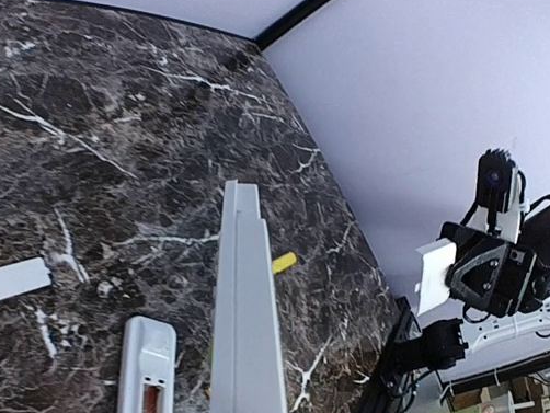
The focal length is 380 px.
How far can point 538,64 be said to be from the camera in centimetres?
62.3

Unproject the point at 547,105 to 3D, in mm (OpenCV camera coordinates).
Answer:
(574, -218, 633)

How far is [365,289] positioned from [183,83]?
495 mm

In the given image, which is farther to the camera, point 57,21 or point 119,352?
point 57,21

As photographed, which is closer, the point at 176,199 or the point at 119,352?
the point at 119,352

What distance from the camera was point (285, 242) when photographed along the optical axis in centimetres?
55.5

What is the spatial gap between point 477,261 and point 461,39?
2.055 ft

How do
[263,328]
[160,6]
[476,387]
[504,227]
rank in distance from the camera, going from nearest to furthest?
1. [263,328]
2. [504,227]
3. [160,6]
4. [476,387]

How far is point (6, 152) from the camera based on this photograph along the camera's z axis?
270 mm

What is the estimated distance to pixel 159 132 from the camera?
44.2 cm

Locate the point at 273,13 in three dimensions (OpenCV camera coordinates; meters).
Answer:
(0.003, -0.453, 0.808)

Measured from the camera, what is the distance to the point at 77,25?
0.40m

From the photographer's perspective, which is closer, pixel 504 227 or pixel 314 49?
pixel 504 227

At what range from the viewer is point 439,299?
0.27 meters

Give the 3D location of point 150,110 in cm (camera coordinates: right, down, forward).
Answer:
(-15.5, -12.3, 44.6)

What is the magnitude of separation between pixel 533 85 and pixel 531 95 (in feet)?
0.07

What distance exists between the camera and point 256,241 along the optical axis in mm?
112

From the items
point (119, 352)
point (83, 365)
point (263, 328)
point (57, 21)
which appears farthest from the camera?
point (57, 21)

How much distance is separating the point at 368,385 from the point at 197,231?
397mm

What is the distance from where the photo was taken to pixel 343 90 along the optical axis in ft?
2.79

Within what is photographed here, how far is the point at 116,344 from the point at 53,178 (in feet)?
0.53

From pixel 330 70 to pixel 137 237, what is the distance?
672mm

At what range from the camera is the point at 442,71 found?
2.404 ft
